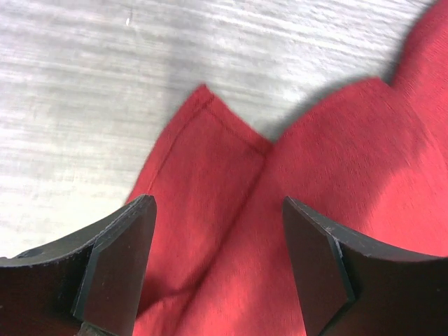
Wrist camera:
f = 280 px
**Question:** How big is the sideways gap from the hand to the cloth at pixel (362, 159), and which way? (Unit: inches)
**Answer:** 3.2 to the right

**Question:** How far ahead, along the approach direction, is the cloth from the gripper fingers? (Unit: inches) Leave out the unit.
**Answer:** 0.8

